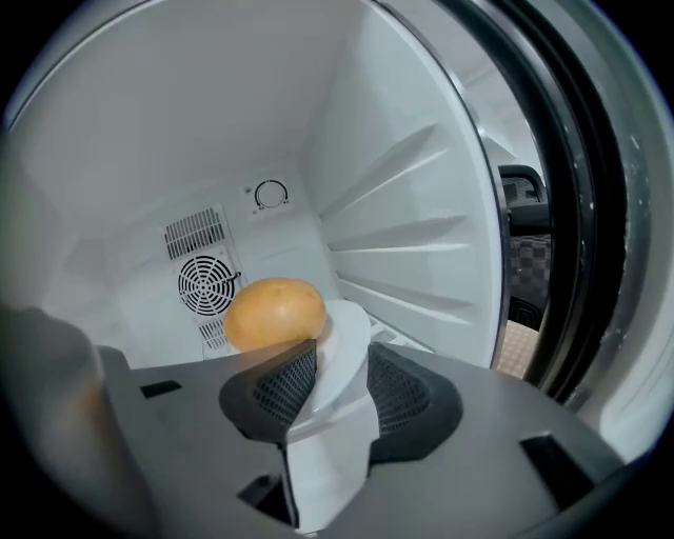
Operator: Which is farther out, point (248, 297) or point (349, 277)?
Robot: Point (349, 277).
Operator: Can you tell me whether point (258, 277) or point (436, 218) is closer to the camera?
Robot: Point (436, 218).
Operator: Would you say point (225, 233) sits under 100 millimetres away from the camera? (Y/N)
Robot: N.
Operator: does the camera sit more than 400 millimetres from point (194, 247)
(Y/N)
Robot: N.
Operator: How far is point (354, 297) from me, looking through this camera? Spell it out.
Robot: Two hundred three millimetres.
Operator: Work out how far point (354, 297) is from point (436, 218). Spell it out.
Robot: One hundred forty-nine millimetres.
